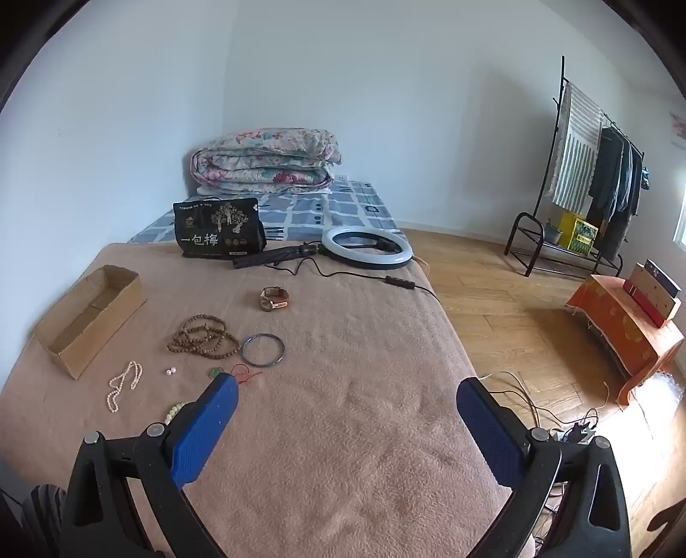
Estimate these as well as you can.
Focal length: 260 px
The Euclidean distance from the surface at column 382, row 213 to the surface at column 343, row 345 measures 72.5 cm.
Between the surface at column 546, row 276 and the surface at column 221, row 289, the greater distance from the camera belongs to the surface at column 546, row 276.
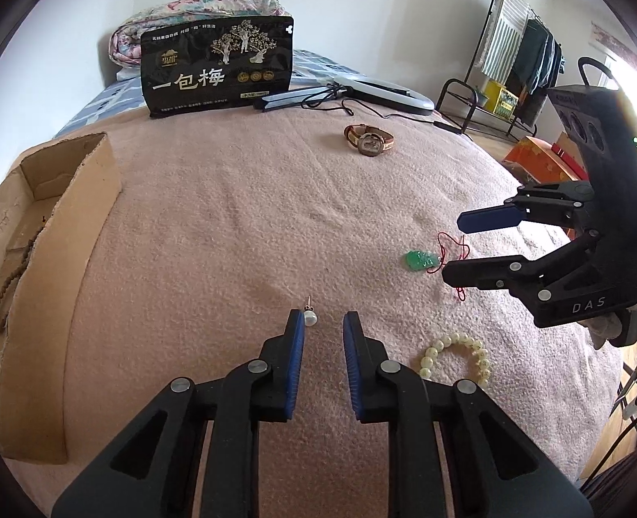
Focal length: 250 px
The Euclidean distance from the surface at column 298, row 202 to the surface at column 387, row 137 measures 18.6 cm.
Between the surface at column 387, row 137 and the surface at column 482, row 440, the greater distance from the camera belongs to the surface at column 387, row 137.
